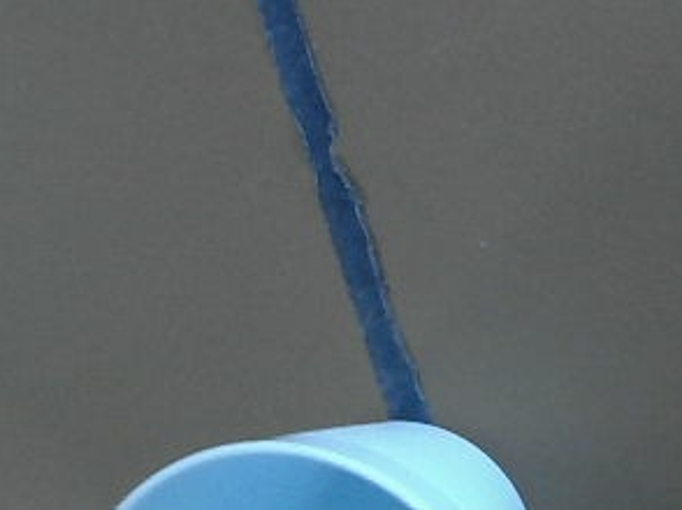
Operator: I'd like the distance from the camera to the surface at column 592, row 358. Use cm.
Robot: 23.2 centimeters.
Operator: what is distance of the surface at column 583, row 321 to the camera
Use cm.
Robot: 23.2 centimeters.
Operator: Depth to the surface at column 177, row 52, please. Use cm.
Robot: 26.1 centimeters.
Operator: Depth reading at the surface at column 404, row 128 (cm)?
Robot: 24.4 centimeters.
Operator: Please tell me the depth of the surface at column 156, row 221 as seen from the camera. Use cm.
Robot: 26.4 centimeters.
